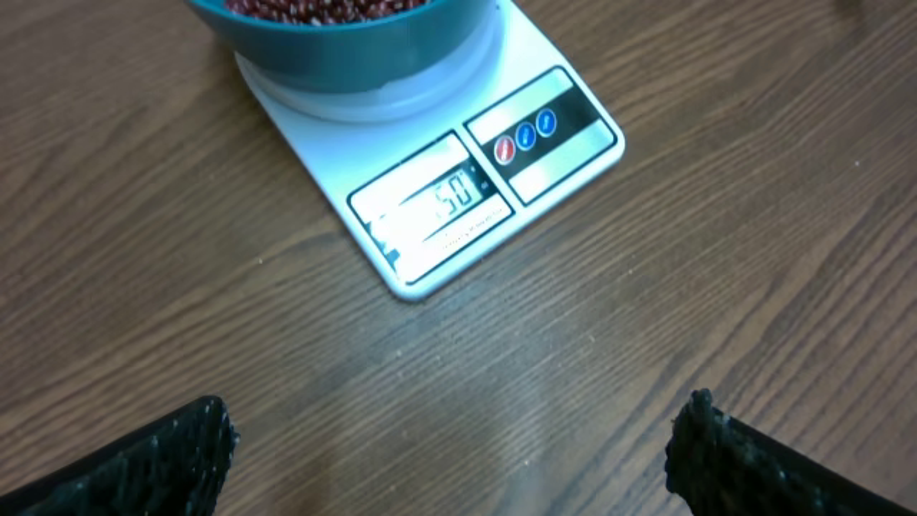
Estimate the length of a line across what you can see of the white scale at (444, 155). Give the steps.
Physical span ≈ 15.2 cm
Edges: (319, 186), (539, 31)
Span in pixels = √((539 - 319)² + (186 - 31)²) = 269 px
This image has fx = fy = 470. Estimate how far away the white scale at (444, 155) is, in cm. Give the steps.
Depth = focal length × physical span / span in pixels = 470 × 15.2 / 269 = 26.6 cm
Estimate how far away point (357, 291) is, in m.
0.240
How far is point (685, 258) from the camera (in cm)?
25.3
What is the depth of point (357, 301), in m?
0.239
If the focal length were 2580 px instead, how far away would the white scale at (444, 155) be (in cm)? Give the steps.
Depth = focal length × physical span / span in pixels = 2580 × 15.2 / 269 = 145.8 cm
